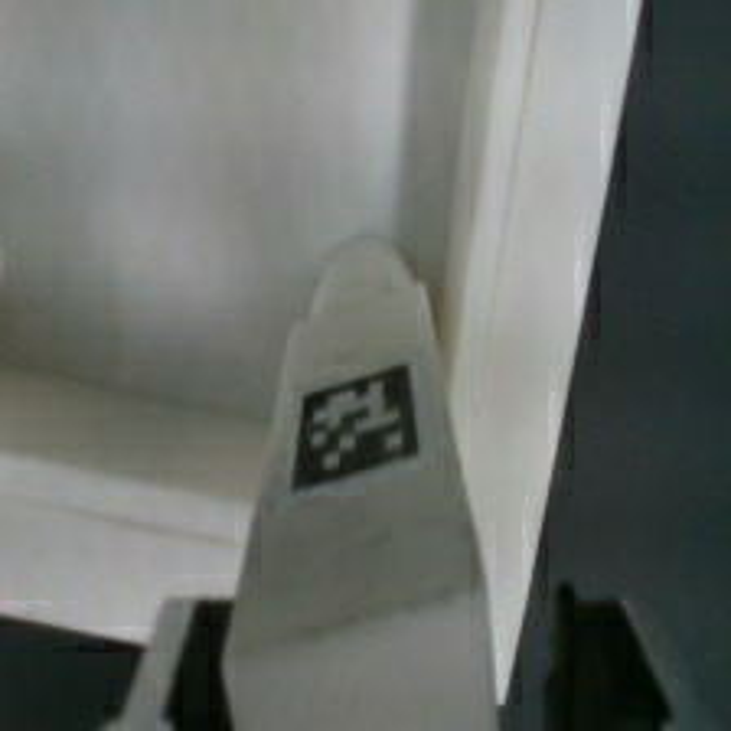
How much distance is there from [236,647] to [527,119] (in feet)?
0.275

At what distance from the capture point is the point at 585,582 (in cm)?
17.0

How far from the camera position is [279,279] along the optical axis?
14.3cm

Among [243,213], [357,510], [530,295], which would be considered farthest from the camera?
[243,213]

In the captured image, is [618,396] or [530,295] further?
[618,396]

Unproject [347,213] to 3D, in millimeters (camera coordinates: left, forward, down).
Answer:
(6, 140, -22)

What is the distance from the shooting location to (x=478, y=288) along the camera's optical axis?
117 millimetres

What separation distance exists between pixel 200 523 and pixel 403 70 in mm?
83

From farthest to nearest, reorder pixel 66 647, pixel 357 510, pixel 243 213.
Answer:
pixel 66 647
pixel 243 213
pixel 357 510

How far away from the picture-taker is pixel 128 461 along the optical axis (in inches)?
5.12

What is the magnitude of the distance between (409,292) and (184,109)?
2.58 inches

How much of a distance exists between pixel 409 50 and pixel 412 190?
2.0 centimetres

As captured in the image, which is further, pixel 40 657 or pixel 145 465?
pixel 40 657

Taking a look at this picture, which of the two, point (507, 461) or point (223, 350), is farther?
point (223, 350)

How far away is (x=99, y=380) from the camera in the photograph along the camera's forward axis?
5.81 inches

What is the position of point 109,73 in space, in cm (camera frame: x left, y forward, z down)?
(6.6, 13.1, -4.1)

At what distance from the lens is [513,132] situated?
0.361 ft

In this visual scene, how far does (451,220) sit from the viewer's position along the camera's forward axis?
13.9cm

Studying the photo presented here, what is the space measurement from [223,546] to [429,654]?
0.084m

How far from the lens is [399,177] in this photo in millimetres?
138

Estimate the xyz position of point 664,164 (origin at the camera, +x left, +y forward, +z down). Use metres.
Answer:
(-0.080, 0.142, -0.030)

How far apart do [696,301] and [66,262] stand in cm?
17.8

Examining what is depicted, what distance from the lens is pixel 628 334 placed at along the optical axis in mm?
152
